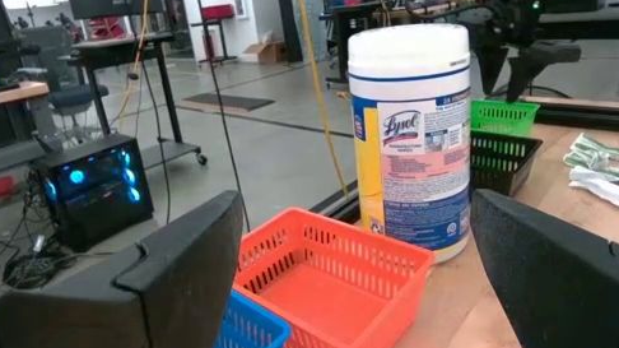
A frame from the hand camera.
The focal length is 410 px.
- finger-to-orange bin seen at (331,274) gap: 29.3 cm.
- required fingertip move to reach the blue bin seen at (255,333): Left 5.1 cm / down 16.1 cm / forward 11.2 cm.
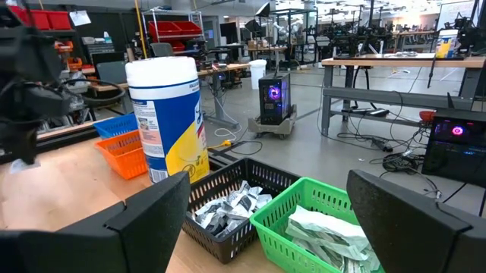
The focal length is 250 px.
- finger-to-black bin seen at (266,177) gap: 27.2 cm.
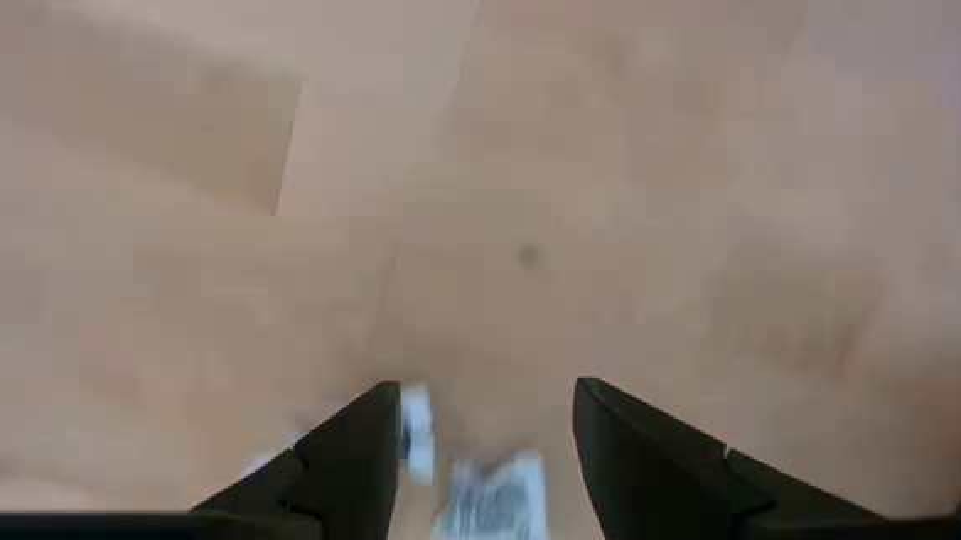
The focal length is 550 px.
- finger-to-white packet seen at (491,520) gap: 12.5 cm.
